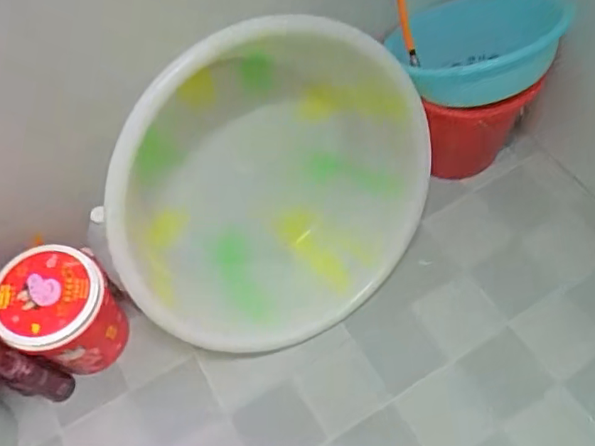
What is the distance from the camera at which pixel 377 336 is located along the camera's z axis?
1.198 m

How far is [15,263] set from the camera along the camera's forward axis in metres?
1.080

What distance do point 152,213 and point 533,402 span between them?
835mm

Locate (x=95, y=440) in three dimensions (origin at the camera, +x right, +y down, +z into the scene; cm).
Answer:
(-40.8, 44.0, 115.2)

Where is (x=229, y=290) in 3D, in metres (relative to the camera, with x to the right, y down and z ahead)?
(-0.136, 0.137, 1.147)

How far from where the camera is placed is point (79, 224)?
1173 mm

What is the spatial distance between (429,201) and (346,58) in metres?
0.448

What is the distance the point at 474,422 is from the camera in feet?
3.664

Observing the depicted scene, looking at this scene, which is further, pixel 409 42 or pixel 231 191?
pixel 231 191

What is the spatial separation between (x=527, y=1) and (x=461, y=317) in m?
0.672

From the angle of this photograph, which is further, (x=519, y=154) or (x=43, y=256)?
(x=519, y=154)

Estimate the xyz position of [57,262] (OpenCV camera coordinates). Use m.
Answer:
(-0.464, 0.076, 1.104)

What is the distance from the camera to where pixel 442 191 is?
133.7cm

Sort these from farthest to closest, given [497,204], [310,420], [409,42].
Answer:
[497,204] → [310,420] → [409,42]

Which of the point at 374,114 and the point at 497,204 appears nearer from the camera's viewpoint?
the point at 374,114

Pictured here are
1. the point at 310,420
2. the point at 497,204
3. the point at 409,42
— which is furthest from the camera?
the point at 497,204

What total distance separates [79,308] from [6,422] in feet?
0.997

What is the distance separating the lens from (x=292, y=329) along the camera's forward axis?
3.894ft

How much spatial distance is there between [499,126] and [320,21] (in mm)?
546

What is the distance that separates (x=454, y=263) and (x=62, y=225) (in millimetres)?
846

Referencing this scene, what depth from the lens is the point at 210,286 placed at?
1.114 m

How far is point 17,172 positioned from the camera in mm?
1120

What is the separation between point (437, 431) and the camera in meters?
1.115
